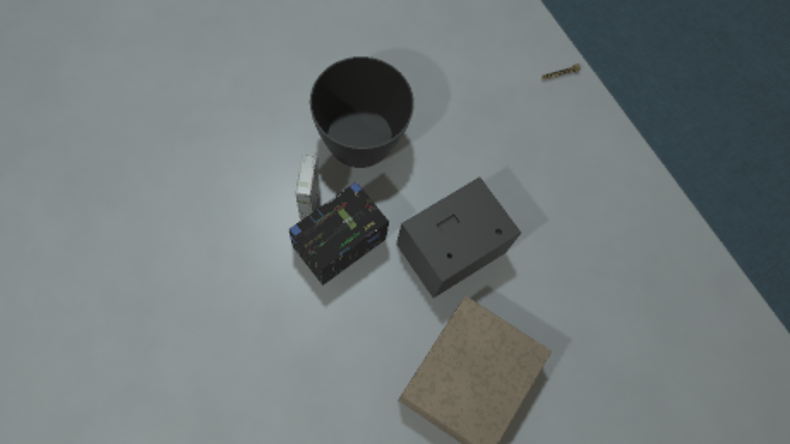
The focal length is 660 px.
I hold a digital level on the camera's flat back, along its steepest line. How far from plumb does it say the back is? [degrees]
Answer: 69
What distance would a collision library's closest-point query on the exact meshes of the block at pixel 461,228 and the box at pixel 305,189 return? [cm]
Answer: 8
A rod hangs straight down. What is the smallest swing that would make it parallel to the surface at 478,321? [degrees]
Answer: 90
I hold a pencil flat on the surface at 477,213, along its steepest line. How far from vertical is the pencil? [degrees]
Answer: 90
